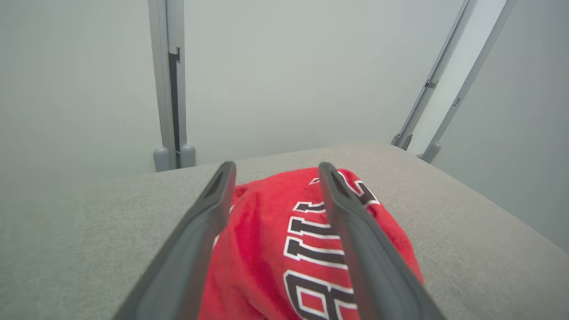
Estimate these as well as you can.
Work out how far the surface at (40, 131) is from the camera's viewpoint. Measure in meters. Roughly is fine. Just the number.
0.45

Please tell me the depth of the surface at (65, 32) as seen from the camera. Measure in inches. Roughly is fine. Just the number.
15

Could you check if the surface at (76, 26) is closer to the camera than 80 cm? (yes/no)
Yes

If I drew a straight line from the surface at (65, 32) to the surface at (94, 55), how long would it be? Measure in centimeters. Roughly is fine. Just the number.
6

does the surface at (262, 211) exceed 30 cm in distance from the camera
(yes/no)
No

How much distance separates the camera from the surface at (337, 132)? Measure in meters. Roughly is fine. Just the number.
0.90

